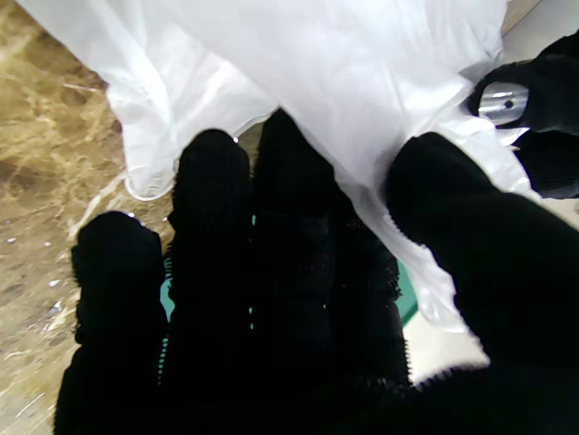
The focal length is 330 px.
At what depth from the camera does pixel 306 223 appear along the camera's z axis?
0.10 metres

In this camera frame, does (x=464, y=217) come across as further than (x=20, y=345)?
No

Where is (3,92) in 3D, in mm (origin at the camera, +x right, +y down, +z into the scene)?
(-80, -35, 90)

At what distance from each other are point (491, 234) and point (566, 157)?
0.12 metres

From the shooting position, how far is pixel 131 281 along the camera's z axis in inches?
3.74

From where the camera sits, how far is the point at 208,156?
0.296 ft

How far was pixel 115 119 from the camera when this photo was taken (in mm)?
124

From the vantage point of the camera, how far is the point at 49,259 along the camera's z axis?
0.15 metres

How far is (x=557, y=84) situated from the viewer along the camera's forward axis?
103mm

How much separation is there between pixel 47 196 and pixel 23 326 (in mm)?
97

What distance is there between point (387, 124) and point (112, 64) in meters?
0.09

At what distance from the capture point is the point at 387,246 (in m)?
0.10

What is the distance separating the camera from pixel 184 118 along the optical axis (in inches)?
5.86

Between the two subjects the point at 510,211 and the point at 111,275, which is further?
the point at 111,275

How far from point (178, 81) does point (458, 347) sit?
2.012ft

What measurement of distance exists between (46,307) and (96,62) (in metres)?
0.14

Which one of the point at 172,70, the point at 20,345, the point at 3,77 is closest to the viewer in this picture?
the point at 3,77

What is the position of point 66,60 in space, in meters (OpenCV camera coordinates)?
(-0.066, -0.047, 0.096)

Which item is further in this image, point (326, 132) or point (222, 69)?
point (222, 69)

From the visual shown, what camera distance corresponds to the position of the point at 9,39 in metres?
0.08

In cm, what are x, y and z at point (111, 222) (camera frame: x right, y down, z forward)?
(-5.1, 0.1, 9.4)

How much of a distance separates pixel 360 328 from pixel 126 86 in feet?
0.37

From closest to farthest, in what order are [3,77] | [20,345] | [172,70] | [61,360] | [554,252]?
1. [554,252]
2. [3,77]
3. [172,70]
4. [20,345]
5. [61,360]
